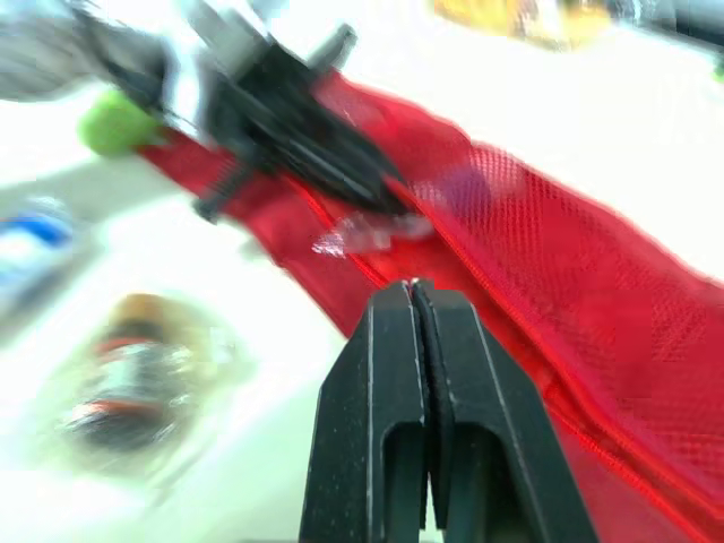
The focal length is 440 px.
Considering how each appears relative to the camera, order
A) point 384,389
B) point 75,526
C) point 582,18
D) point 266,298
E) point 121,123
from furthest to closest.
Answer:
point 582,18 > point 121,123 > point 266,298 > point 75,526 > point 384,389

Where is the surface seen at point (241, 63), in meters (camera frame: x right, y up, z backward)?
(-0.058, 0.100, -0.209)

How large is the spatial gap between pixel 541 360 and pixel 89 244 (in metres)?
0.22

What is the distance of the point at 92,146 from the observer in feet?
0.93

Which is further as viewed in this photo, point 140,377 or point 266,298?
point 266,298

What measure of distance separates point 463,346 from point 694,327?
0.602ft

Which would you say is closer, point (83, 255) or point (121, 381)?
point (121, 381)

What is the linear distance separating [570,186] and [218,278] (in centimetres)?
21.9

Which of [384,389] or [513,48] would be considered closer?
[384,389]

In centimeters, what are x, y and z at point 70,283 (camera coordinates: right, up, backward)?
(-13.8, -0.5, -20.7)

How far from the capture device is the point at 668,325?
0.20 metres

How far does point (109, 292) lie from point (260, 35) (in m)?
0.14

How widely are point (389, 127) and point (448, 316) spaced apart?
0.818ft

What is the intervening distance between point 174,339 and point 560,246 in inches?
7.38

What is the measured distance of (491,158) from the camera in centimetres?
27.1

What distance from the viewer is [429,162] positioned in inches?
10.61

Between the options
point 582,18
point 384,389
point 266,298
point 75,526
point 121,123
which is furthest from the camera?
point 582,18

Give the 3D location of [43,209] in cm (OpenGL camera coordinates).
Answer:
(-17.8, 3.5, -24.3)

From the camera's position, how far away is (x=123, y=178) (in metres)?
0.27

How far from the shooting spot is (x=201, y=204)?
9.00 inches

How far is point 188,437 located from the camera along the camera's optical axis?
159mm

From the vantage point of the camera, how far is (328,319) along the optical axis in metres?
0.20

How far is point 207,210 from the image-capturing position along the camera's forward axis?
8.93 inches
